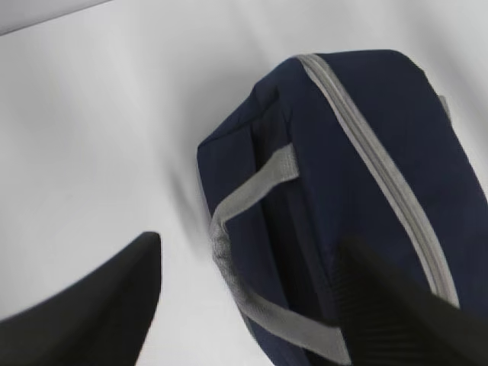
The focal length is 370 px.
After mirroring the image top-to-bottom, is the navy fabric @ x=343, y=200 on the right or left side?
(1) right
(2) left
1
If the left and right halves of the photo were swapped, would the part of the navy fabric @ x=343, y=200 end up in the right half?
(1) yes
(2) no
2
